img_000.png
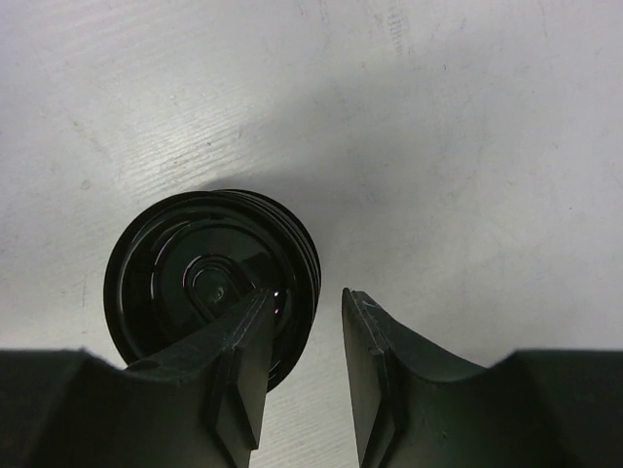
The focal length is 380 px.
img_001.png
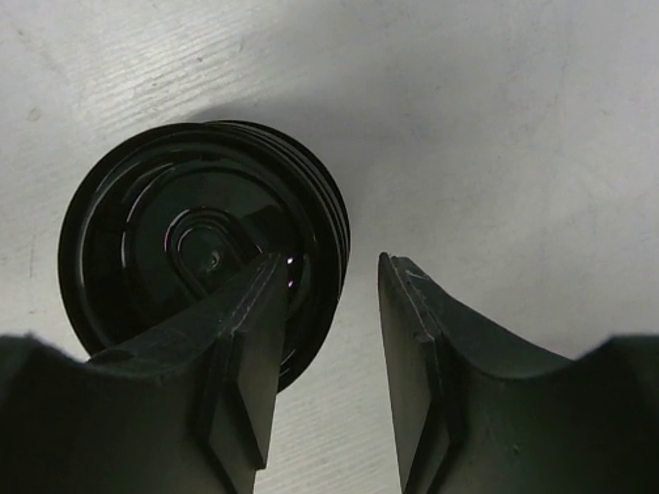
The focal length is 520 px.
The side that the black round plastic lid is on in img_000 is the left.
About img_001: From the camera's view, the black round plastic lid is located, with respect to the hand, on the left.
